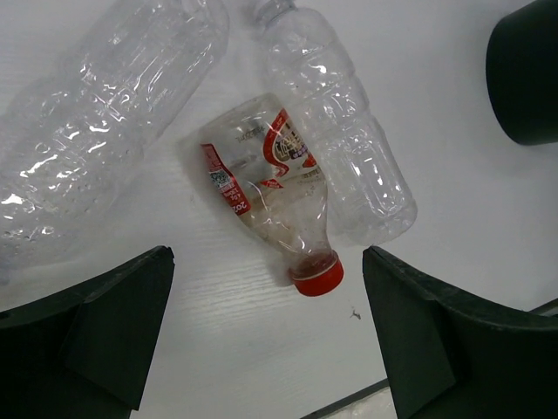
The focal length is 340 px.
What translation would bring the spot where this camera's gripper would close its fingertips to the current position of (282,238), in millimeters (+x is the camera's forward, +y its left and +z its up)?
(97, -6, -1)

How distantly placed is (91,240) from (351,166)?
0.180m

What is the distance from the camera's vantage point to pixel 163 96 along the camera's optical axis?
186mm

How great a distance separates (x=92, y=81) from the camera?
0.167m

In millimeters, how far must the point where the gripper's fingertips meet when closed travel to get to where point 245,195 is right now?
91

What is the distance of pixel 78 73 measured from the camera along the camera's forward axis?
0.167 meters

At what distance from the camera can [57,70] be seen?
0.659 feet

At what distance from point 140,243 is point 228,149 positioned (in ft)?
0.278

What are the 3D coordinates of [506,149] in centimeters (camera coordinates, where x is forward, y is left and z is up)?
(44.1, -29.5, 8.5)

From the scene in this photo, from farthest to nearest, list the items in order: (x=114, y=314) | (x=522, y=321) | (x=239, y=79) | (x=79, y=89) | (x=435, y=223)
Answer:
(x=435, y=223), (x=239, y=79), (x=79, y=89), (x=114, y=314), (x=522, y=321)

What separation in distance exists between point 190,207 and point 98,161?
0.244 feet

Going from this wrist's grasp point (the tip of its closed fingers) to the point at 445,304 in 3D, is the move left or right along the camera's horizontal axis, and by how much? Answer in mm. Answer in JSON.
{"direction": "right", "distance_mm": 46}

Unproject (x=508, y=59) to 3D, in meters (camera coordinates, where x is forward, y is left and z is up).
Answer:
(0.398, -0.268, 0.182)

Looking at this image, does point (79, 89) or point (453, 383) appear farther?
point (79, 89)

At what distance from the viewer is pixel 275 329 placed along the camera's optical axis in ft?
0.896

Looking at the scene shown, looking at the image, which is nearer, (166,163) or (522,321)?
(522,321)

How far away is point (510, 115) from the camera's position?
41.6cm

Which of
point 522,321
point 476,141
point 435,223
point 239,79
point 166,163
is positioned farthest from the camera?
point 476,141

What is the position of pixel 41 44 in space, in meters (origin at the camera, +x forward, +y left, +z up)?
(0.197, 0.140, 0.099)

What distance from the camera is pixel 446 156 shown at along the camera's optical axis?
379 mm

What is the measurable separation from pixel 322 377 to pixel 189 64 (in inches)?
10.40

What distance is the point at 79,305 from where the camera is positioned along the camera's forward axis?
3.26 inches

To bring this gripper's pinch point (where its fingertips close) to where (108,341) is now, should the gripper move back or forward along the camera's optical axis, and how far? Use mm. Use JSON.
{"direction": "back", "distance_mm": 55}

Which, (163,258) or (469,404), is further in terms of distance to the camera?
(163,258)

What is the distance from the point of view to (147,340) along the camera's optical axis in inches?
4.80

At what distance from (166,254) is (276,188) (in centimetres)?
11.2

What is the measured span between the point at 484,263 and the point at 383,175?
0.831 ft
